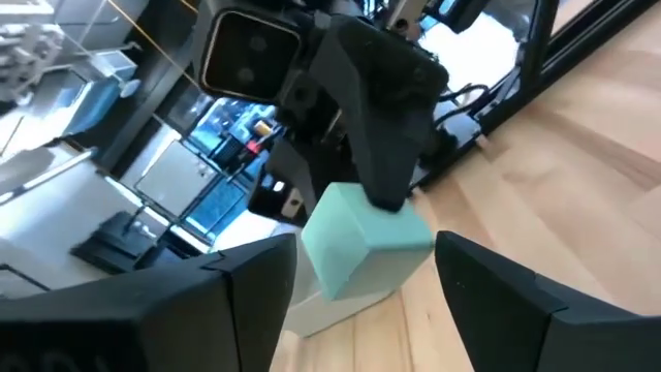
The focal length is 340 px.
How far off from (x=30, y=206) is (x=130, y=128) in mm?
1362

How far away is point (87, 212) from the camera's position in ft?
12.931

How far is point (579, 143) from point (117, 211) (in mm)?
4888

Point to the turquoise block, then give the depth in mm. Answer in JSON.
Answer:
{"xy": [360, 243], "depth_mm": 98}

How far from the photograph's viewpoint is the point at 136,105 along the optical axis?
13.760ft

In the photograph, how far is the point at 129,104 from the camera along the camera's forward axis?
418.6 centimetres

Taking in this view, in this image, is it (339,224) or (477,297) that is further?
(339,224)

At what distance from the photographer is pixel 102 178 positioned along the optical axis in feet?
14.199

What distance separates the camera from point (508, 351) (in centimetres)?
6.9

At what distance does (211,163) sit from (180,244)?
109.8 centimetres

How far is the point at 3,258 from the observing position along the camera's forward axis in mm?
3182

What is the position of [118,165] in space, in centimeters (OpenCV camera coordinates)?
(-287.0, -31.3, 442.0)

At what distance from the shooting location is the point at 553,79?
0.404m

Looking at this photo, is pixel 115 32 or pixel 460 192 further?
pixel 115 32

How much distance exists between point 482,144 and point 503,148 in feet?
0.104

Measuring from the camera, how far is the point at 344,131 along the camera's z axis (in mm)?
187

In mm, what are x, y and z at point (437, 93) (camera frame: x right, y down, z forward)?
(47, -44, 153)

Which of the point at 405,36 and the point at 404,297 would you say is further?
the point at 404,297
